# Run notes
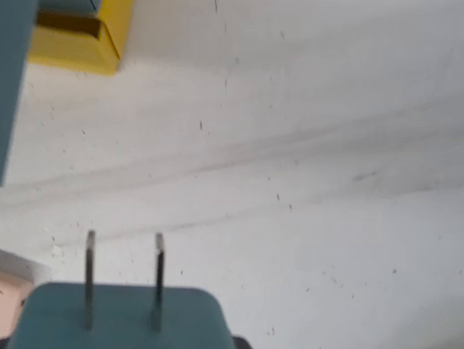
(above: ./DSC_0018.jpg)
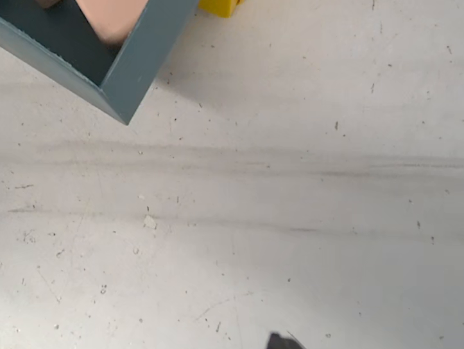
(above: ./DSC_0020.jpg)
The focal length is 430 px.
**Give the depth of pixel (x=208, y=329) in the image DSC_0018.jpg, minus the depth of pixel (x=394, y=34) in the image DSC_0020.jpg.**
-222 mm.

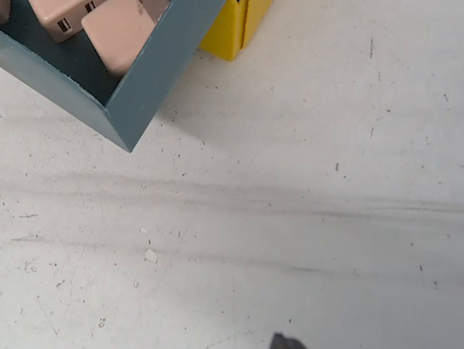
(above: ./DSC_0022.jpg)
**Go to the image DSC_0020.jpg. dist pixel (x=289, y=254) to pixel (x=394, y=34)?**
148 mm.

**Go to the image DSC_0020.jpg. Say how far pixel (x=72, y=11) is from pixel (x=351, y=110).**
181 mm.

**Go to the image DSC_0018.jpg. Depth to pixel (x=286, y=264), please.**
295 mm.

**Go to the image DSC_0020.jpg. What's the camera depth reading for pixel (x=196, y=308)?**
270 mm.

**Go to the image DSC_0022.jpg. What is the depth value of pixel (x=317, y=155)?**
304 mm.

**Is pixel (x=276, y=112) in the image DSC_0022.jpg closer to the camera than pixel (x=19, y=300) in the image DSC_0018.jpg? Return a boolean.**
False

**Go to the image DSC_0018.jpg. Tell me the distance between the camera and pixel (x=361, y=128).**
307 mm.

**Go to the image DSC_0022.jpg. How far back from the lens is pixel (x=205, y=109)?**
310 mm.

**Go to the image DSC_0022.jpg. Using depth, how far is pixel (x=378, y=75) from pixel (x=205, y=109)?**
117 mm.

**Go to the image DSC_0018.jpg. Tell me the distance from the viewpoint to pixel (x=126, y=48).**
297 mm.

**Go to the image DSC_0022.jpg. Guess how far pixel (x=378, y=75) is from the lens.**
321 mm.

